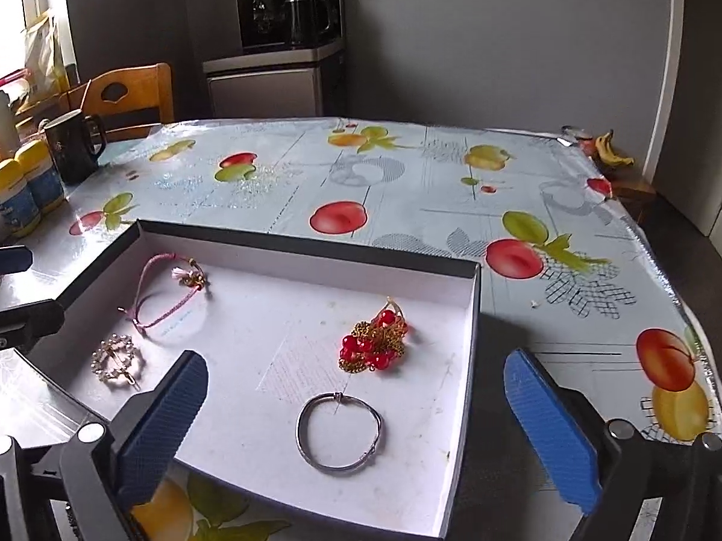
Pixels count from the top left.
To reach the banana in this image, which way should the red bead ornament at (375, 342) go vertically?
up
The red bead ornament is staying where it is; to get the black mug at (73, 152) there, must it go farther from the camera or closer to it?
closer
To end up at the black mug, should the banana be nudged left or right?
left
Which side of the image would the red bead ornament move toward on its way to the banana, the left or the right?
right
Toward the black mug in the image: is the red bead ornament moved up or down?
up
